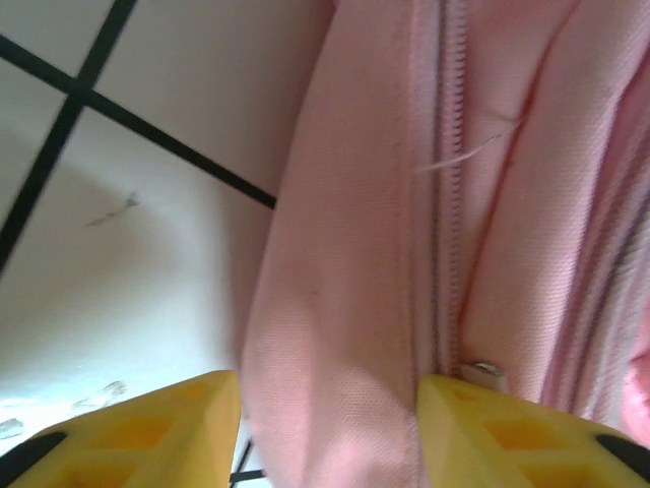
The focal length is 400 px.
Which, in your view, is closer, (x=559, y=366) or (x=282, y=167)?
(x=559, y=366)

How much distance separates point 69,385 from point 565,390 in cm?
11.7

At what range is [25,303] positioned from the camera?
0.295 ft

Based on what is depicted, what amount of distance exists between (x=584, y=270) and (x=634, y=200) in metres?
0.02

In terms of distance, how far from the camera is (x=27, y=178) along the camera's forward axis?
8.4 centimetres

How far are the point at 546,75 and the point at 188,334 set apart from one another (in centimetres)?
11.1

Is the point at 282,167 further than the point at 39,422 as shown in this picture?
Yes

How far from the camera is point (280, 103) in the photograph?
12.2 cm

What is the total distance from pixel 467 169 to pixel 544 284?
0.089 feet

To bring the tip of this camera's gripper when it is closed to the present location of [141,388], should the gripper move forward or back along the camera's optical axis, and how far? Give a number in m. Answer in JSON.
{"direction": "forward", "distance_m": 0.020}

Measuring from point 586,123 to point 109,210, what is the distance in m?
0.10

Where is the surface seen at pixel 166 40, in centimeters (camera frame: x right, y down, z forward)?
(-3.7, -4.9, 9.4)

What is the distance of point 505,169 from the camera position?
8.3 cm

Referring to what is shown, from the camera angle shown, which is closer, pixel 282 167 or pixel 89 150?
pixel 89 150

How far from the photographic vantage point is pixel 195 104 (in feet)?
0.34

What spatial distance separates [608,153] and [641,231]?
1.6cm

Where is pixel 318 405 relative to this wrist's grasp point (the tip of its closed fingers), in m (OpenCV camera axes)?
(-0.003, 0.007, 0.010)

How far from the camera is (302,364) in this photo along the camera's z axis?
0.349 ft

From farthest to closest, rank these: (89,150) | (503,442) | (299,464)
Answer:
(299,464), (89,150), (503,442)

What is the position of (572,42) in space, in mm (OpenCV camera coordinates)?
(46, -38, 74)

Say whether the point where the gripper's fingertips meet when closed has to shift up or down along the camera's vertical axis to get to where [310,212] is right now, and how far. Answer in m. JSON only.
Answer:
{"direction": "up", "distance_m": 0.042}

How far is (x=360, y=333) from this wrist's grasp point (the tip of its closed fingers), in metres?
0.01

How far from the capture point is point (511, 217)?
8.1 cm

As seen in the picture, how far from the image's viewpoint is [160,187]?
0.10 m

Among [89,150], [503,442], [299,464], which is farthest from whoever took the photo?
[299,464]

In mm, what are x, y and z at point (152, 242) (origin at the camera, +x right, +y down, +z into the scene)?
(-45, -1, 106)

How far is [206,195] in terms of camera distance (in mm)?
113
